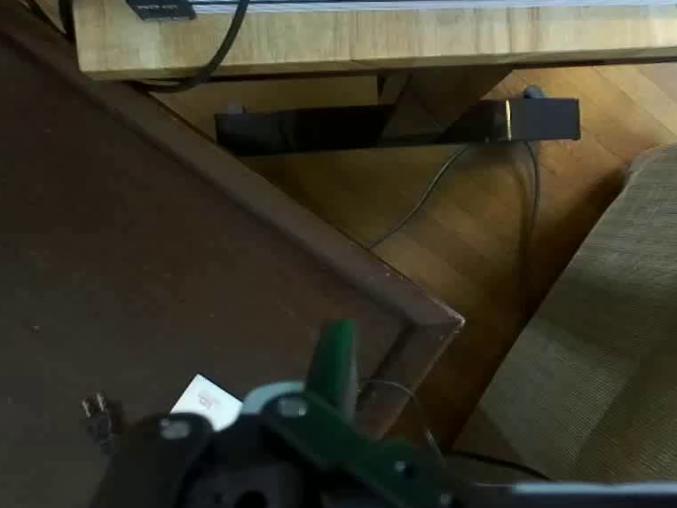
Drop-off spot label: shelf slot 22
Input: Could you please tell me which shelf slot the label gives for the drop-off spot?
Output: Shelf slot 22
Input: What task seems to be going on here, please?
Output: Possibly reaching toward items on the table
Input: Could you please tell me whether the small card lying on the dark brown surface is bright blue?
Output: No, the small card on the dark brown surface is white.
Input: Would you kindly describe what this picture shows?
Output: A blurry dark and green gripper hangs over a dark brown tabletop with a small white card on it, beside a light wooden desk, some cables, a wooden floor and a piece of woven beige-grey fabric.
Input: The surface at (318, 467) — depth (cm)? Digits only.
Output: 9.8
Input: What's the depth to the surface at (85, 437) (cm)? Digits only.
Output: 56.5
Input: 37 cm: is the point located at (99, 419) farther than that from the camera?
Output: Yes
